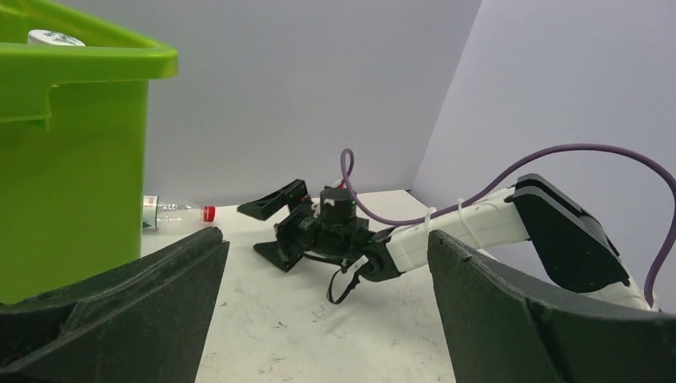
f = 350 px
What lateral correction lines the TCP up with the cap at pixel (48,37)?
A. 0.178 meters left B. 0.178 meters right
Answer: A
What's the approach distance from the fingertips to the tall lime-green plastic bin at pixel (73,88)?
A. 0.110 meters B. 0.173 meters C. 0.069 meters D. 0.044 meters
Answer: A
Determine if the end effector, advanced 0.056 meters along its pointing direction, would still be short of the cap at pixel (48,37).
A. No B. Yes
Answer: B
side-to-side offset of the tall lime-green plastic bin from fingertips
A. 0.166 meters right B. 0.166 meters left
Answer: B
